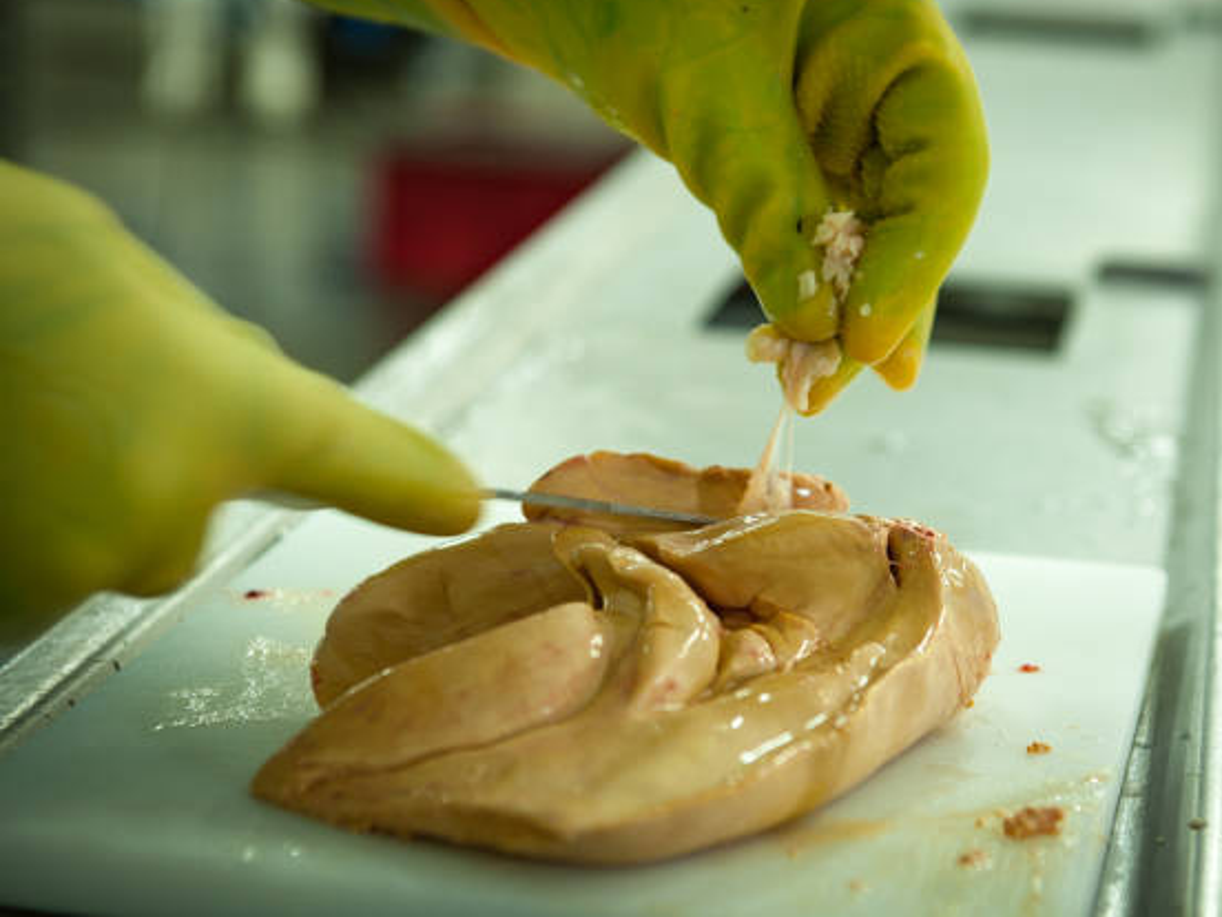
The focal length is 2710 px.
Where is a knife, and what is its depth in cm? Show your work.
Pixel: (596, 506)
Edge pixels: (481, 490), (718, 521)
Apparent span = sqrt((718 - 481)^2 + (521 - 490)^2) = 239 px
Actual span: about 7.0 cm
Depth = focal length * actual span / apparent span = 2710 * 7.0 / 239 = 79.4 cm
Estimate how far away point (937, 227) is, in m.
0.773
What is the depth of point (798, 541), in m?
0.771
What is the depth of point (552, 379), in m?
1.124
